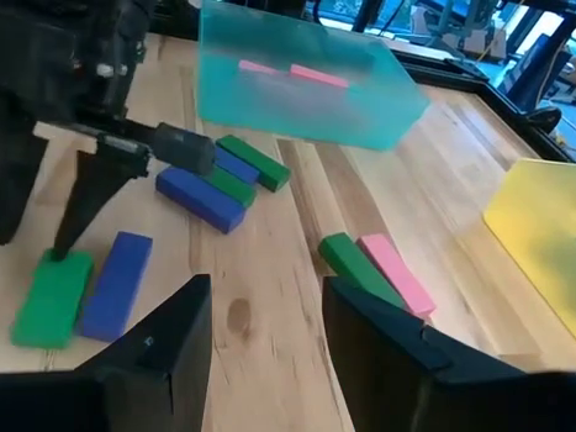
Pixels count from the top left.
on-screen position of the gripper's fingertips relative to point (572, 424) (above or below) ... above
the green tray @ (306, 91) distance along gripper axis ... 33.0 centimetres
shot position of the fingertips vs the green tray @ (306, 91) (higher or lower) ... lower
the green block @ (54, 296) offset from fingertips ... 11.9 centimetres to the left, 6.7 centimetres down and 10.7 centimetres forward
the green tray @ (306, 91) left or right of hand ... right
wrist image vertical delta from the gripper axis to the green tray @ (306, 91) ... 3.7 centimetres up
